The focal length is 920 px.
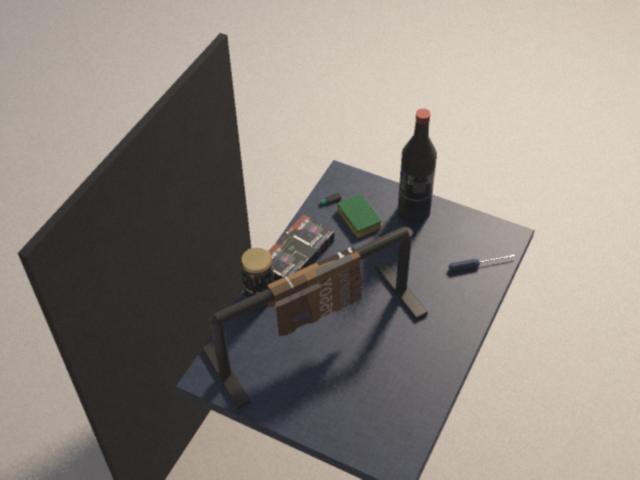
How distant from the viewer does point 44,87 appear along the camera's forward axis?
3842 millimetres

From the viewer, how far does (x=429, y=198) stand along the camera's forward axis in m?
2.041

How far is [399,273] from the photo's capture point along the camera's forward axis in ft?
6.239

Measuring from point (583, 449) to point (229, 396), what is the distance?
4.551ft

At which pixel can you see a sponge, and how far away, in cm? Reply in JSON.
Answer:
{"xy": [359, 215], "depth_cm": 207.2}

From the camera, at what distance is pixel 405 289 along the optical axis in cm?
194.5

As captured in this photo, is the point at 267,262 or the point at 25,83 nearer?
the point at 267,262

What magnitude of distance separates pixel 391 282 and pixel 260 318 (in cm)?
29.0

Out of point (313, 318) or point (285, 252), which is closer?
point (313, 318)

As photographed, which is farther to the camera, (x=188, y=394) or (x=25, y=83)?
(x=25, y=83)

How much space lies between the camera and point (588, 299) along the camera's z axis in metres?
3.103

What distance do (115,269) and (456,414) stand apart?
4.212 feet

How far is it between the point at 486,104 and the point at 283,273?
79.85 inches

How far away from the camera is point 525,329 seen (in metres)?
3.029

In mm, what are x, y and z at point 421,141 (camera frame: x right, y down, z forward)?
(212, -205, 1920)

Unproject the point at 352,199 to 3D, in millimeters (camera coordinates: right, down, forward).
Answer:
(74, -93, 2103)

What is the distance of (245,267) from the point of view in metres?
1.859

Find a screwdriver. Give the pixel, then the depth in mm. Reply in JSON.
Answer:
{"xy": [469, 264], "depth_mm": 1988}

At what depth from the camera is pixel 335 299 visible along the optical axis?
181.2 centimetres
